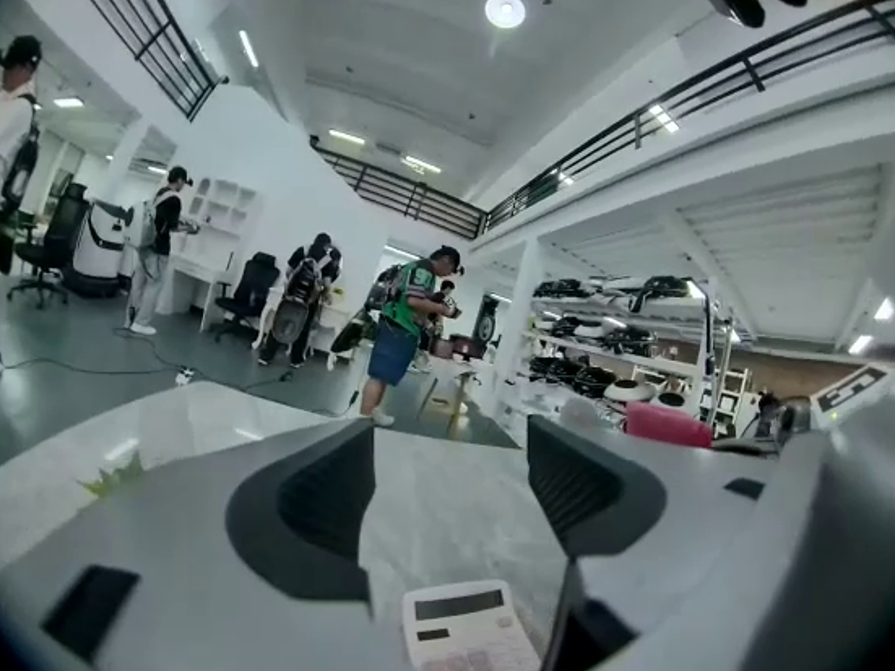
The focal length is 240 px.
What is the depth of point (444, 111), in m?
4.550
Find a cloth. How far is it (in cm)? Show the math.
Pixel: (393, 348)
Edges: (374, 345), (410, 360)
Size in the image = sqrt((410 - 374)^2 + (360 - 345)^2) = 39 px
True size: about 29.0 cm
Depth = focal length * true size / size in the image = 240 * 29.0 / 39 = 178.5 cm
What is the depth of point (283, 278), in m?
2.851
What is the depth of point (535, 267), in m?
2.999
